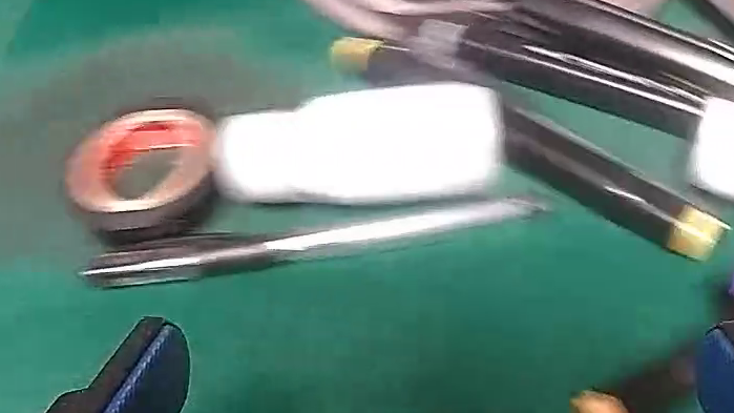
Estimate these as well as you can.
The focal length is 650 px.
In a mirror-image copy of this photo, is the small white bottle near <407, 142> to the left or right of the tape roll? left
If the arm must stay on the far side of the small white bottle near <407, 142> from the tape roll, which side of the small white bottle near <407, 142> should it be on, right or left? right
